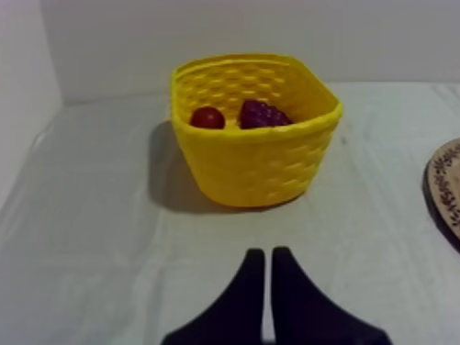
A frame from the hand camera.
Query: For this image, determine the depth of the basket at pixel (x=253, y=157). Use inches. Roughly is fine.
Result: roughly 14 inches
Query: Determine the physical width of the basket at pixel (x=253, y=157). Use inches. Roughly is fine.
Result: roughly 6 inches
